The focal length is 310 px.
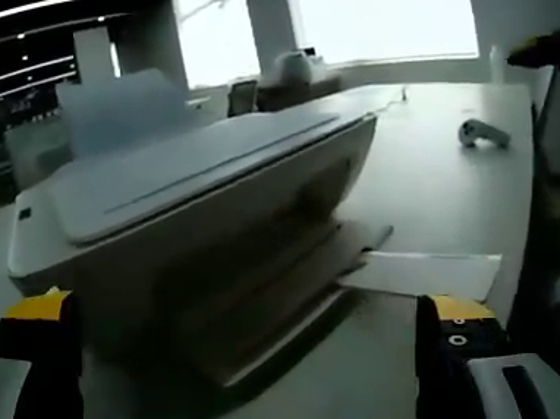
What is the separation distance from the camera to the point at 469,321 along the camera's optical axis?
0.080 m

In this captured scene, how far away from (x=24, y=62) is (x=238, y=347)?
5903mm

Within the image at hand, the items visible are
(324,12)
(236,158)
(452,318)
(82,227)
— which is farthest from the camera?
(324,12)

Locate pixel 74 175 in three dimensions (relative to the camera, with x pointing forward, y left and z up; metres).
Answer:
(0.316, 0.249, 0.034)

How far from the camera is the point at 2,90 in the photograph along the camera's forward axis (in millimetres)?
3328

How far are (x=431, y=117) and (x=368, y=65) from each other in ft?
5.633

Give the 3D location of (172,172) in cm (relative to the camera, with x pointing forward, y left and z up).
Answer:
(26.1, 9.5, 3.2)

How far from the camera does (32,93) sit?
147.26 inches

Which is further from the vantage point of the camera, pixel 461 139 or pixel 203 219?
pixel 461 139

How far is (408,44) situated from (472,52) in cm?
54.1

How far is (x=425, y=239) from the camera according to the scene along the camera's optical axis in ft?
1.170

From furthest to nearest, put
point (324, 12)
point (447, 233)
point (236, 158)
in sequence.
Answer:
point (324, 12) > point (447, 233) > point (236, 158)

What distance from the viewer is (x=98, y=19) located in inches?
153.70

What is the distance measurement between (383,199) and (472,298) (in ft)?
0.968

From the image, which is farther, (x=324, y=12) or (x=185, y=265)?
(x=324, y=12)

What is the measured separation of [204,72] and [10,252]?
4.362 m

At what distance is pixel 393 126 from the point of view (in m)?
0.854

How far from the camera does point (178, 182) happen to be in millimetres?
233

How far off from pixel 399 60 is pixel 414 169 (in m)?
2.030

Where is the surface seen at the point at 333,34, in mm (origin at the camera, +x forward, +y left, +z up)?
(2423, -523, 1525)

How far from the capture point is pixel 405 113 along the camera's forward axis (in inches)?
39.05

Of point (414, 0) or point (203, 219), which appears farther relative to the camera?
point (414, 0)

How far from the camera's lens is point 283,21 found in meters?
2.661
